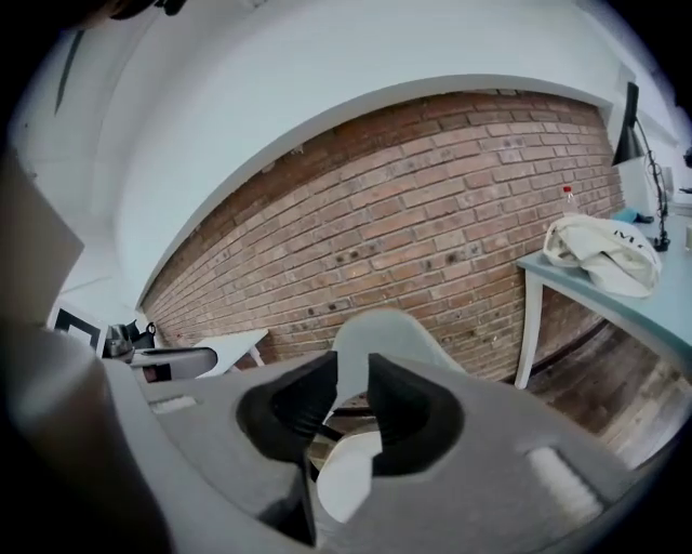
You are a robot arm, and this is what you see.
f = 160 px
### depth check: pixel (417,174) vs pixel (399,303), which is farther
I think pixel (399,303).

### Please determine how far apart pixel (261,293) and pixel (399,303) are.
653 millimetres

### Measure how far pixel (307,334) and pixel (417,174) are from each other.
approx 821 millimetres

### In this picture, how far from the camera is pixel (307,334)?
Roughly 758 millimetres.

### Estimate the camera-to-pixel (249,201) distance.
It's roughly 640 millimetres from the lens.

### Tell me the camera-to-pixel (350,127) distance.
The camera is 482 millimetres from pixel (350,127).

